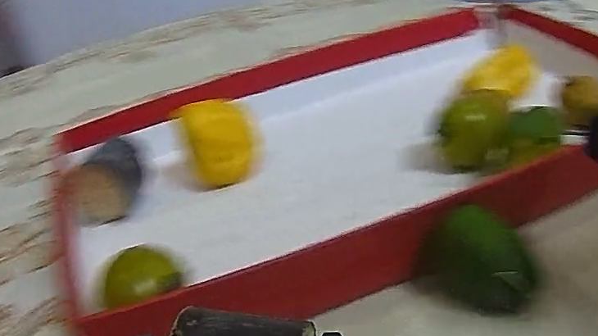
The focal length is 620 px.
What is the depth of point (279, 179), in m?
0.310
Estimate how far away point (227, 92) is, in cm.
36.8
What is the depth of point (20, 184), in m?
0.383
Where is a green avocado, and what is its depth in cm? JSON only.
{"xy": [481, 261], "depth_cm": 19.4}
